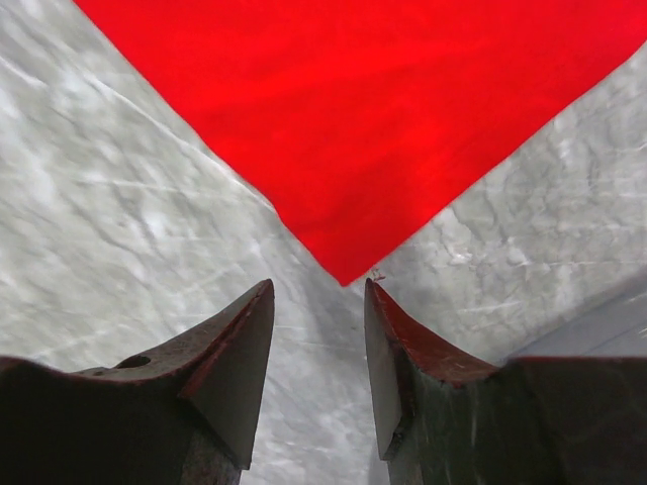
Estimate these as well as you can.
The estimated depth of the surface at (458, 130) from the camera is 15.1 centimetres.
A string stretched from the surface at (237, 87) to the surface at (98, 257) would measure 9.9 centimetres.
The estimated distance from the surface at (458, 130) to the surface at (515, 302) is 8.9 centimetres.
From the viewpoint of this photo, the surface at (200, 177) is 16.0 centimetres away.
